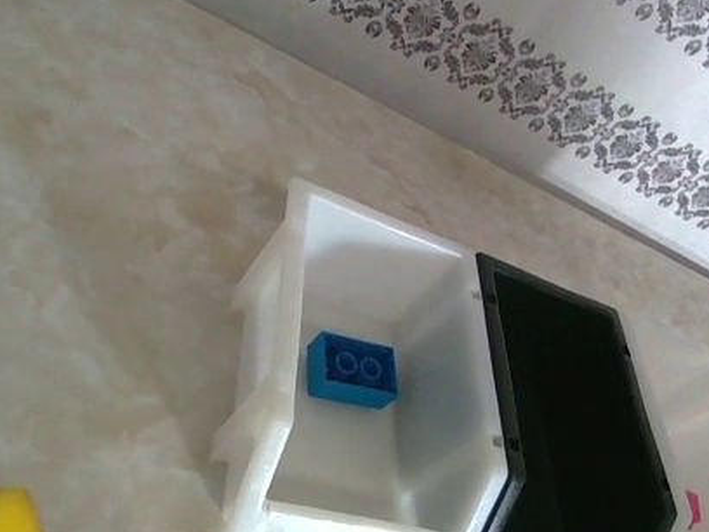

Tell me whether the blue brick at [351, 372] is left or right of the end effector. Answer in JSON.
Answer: {"answer": "left"}
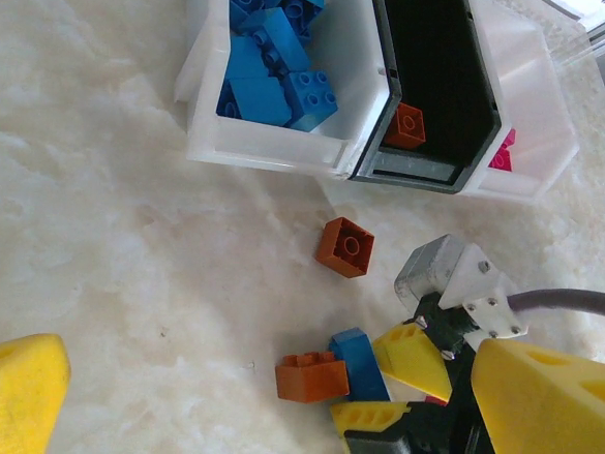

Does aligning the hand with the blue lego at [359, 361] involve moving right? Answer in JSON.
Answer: {"answer": true}
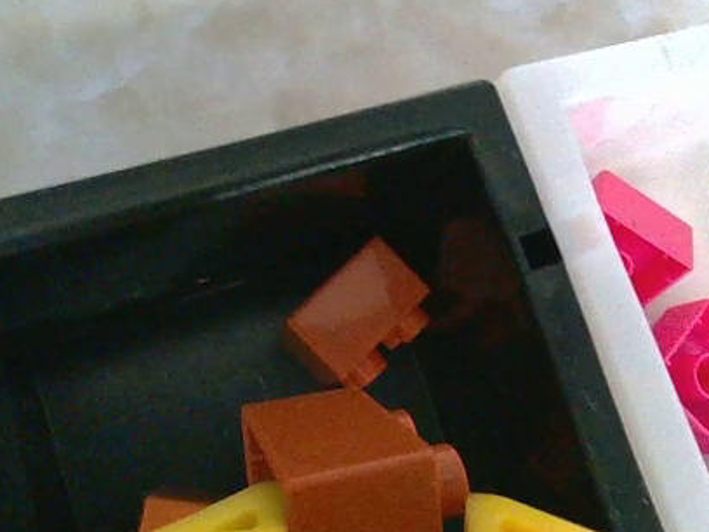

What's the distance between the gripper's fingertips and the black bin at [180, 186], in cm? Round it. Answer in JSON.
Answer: {"answer_cm": 6}
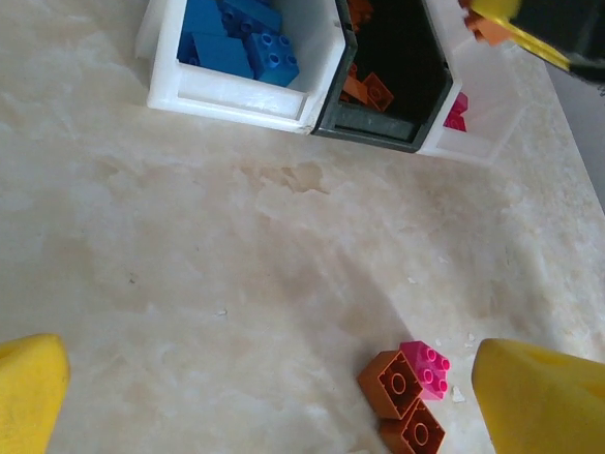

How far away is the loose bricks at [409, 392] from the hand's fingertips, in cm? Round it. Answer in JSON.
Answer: {"answer_cm": 23}
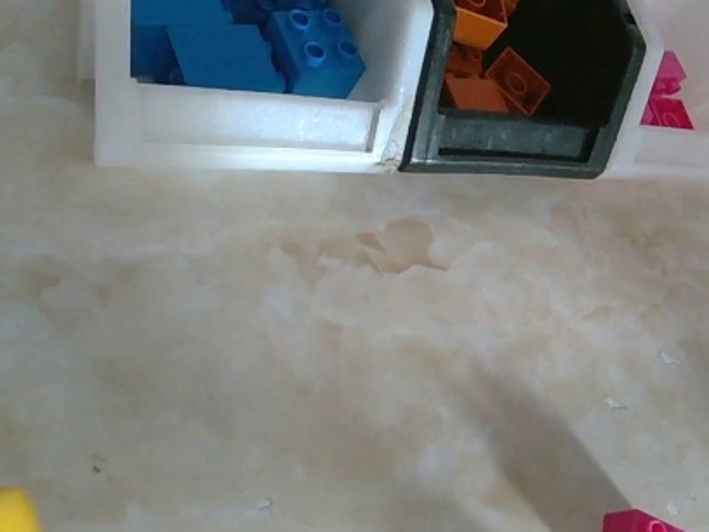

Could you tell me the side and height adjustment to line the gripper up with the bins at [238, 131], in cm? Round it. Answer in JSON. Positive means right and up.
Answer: {"right_cm": -5, "up_cm": 1}
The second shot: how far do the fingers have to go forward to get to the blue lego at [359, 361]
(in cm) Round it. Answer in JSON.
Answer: {"answer_cm": 12}
